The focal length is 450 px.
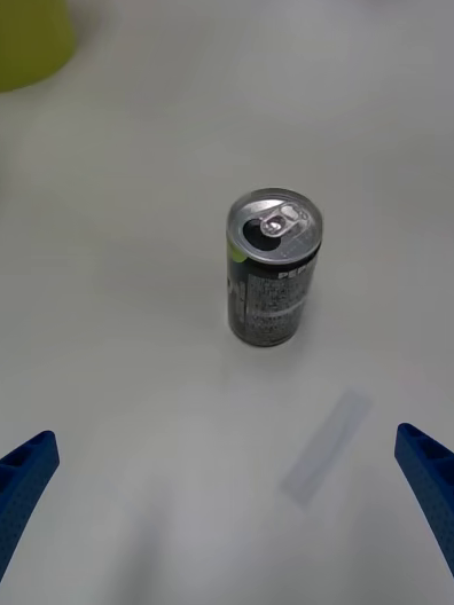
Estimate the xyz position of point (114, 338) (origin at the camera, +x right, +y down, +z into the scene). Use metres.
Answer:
(-0.080, 0.026, 0.321)

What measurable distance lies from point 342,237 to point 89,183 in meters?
0.224

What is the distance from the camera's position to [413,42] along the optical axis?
51.1 cm

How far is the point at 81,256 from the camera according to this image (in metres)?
0.360

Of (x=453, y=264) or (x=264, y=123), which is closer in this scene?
(x=453, y=264)

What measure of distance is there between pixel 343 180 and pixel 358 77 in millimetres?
157

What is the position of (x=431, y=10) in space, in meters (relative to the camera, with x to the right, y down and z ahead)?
(0.247, -0.352, 0.545)

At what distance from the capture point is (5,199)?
39.3 centimetres

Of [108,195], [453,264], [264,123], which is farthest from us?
[264,123]

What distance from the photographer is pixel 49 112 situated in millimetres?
454

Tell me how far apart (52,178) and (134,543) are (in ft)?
1.019

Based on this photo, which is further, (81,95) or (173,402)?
(81,95)

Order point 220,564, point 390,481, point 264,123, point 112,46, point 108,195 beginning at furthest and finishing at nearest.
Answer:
point 112,46 > point 264,123 > point 108,195 > point 390,481 > point 220,564

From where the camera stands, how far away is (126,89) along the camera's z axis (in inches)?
18.58

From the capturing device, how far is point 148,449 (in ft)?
0.919

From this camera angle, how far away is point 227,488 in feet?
0.876

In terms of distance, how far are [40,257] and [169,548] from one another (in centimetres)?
23.7

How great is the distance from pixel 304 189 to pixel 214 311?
0.145m

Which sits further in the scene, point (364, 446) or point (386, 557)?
point (364, 446)

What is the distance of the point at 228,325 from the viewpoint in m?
0.325

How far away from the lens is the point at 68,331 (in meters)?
0.325

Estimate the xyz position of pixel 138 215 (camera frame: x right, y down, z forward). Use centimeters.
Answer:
(-7.5, -7.3, 38.2)
